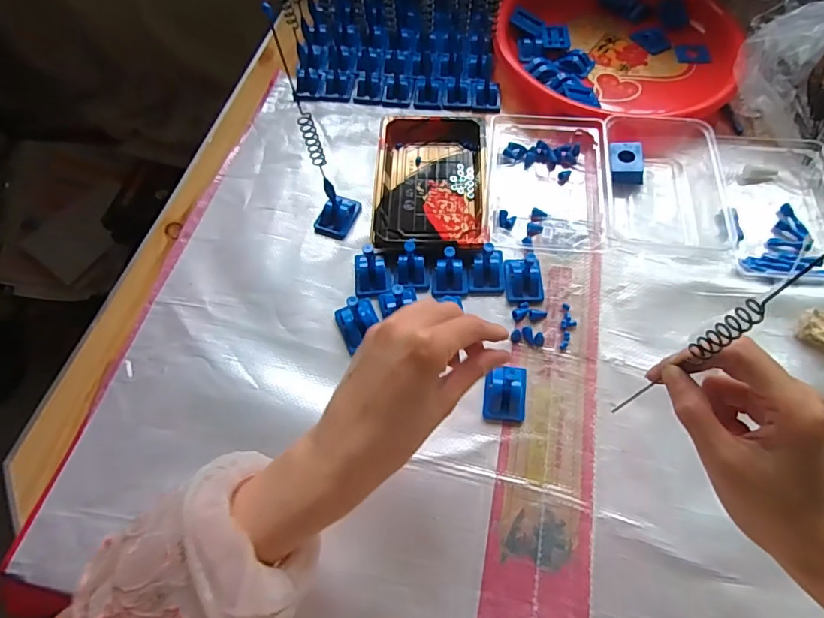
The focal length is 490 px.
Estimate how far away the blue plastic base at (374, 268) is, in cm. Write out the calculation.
Endpoints: (371, 245), (371, 297)
Actual size ≈ 4.8 cm
Apparent size = 297 - 245 = 52 px
Depth = focal length * actual size / apparent size = 490 * 4.8 / 52 = 45.2 cm
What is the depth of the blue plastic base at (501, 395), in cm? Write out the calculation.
Endpoints: (504, 366), (504, 423)
Actual size ≈ 4.7 cm
Apparent size = 423 - 366 = 57 px
Depth = focal length * actual size / apparent size = 490 * 4.7 / 57 = 40.4 cm
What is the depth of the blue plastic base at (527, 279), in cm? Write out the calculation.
Endpoints: (528, 253), (528, 305)
Actual size ≈ 4.8 cm
Apparent size = 305 - 253 = 52 px
Depth = focal length * actual size / apparent size = 490 * 4.8 / 52 = 45.2 cm
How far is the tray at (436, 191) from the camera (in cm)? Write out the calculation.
Endpoints: (424, 116), (424, 247)
Actual size ≈ 13.3 cm
Apparent size = 247 - 116 = 131 px
Depth = focal length * actual size / apparent size = 490 * 13.3 / 131 = 49.7 cm
